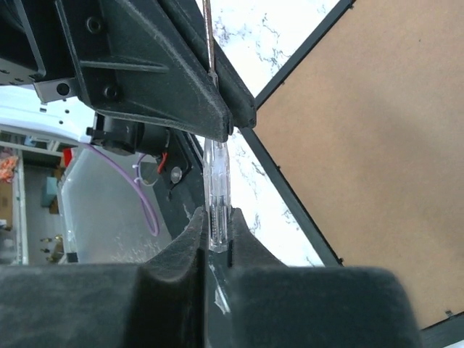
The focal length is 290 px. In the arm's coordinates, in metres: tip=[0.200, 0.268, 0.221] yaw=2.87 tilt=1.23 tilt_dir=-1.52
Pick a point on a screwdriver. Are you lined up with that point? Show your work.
Screwdriver: pixel (216, 161)
Where the gripper would land if lowered straight down: (357, 227)
Error right in the image ≈ 0.014 m (measured parallel to the ground, though from here the point appears left of the landing spot)
Error up in the image ≈ 0.021 m
Image right, in the arm's axes = (cos(yaw), sin(yaw)) = (cos(2.87), sin(2.87)) = (-0.963, 0.268)
Image up, in the arm's axes = (-sin(yaw), cos(yaw)) = (-0.268, -0.963)
Move = error right × image right + error up × image up = 0.014 × (-0.963, 0.268) + 0.021 × (-0.268, -0.963) = (-0.019, -0.016) m
Target = tip + move = (0.200, 0.268) + (-0.019, -0.016) = (0.181, 0.252) m
Length of the move = √((-0.019)² + (-0.016)²) = 0.025 m
Lined up (within 0.02 m)? 0.025 ≥ 0.02, so no
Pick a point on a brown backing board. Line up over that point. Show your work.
Brown backing board: pixel (361, 128)
Where the gripper would land if lowered straight down: (357, 227)
Error right in the image ≈ 0.016 m
Error up in the image ≈ 0.105 m
Image right, in the arm's axes = (cos(yaw), sin(yaw)) = (cos(2.87), sin(2.87)) = (-0.963, 0.268)
Image up, in the arm's axes = (-sin(yaw), cos(yaw)) = (-0.268, -0.963)
Move = error right × image right + error up × image up = 0.016 × (-0.963, 0.268) + 0.105 × (-0.268, -0.963) = (-0.044, -0.097) m
Target = tip + move = (0.200, 0.268) + (-0.044, -0.097) = (0.156, 0.171) m
Length of the move = √((-0.044)² + (-0.097)²) = 0.107 m
Lined up before the move (within 0.02 m)? 0.107 ≥ 0.02, so no
